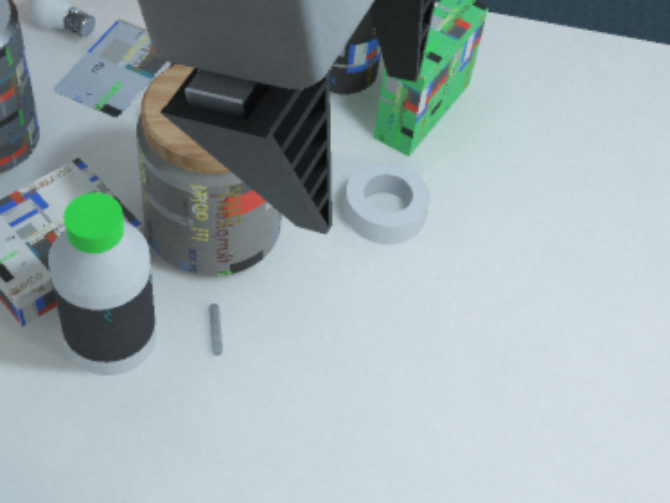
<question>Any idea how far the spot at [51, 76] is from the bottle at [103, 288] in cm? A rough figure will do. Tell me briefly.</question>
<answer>About 26 cm.</answer>
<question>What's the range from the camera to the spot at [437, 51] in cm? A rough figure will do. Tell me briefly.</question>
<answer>Looks like 73 cm.</answer>
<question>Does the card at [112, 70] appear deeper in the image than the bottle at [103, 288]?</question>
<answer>Yep.</answer>
